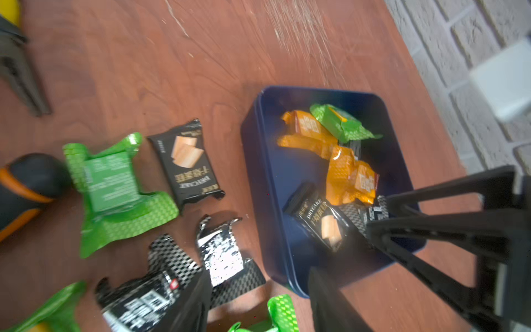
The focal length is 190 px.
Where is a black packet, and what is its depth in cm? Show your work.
Location: (189, 171)
Edge pixels: (173, 128), (200, 199)
Apparent size = sqrt((200 - 173)^2 + (199 - 128)^2) = 76 px
Actual size: about 7.4 cm
Distance = focal length * actual size / apparent size = 190 * 7.4 / 76 = 18.5 cm
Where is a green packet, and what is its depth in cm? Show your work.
Location: (343, 126)
Edge pixels: (311, 105), (362, 139)
Apparent size = sqrt((362 - 311)^2 + (139 - 105)^2) = 61 px
Actual size: about 7.7 cm
Distance = focal length * actual size / apparent size = 190 * 7.7 / 61 = 24.0 cm
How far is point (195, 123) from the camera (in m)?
0.199
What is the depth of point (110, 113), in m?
0.180
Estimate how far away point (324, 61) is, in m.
0.315
